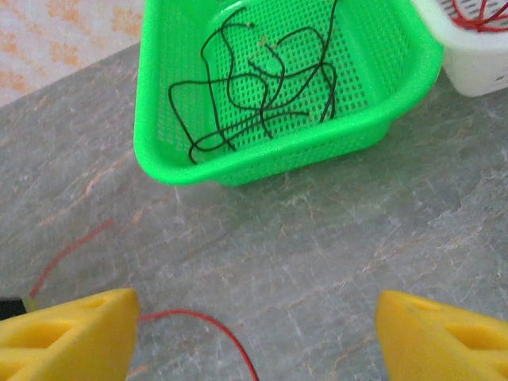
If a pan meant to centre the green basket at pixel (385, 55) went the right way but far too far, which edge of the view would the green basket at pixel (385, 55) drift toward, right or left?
left
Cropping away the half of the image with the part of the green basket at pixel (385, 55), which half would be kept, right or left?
left
